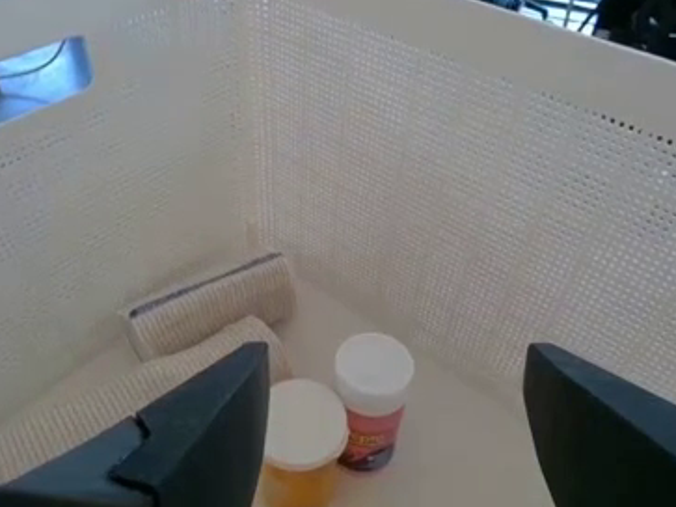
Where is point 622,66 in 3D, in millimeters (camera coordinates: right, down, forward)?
(110, -72, 236)

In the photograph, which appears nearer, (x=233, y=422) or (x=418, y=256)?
(x=233, y=422)

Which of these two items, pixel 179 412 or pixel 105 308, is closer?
pixel 179 412

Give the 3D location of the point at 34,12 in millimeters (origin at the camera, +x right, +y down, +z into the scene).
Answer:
(-134, -106, 264)

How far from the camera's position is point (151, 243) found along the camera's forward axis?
375 millimetres

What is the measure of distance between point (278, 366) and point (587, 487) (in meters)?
0.29

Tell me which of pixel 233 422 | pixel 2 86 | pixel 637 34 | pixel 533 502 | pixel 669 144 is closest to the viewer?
pixel 233 422

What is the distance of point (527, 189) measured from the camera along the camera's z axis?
29.0 centimetres

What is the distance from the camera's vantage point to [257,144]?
42.1 cm

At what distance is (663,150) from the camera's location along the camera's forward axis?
241 mm

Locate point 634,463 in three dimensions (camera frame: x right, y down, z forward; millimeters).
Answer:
(34, 24, 69)

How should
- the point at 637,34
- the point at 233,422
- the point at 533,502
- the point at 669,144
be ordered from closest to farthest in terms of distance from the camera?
the point at 233,422 → the point at 669,144 → the point at 533,502 → the point at 637,34

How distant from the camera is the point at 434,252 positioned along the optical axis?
35.1cm

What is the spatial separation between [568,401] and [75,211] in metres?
0.29

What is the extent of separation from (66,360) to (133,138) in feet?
0.44

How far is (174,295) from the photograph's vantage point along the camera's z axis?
358 millimetres

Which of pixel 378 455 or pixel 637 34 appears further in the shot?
pixel 637 34

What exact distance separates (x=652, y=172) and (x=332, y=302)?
0.766 feet

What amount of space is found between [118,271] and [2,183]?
96 mm

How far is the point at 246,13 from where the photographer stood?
0.37 metres

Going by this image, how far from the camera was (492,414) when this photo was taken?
36.5cm

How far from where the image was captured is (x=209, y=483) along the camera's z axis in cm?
7.8

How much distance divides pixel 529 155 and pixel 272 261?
0.571 ft
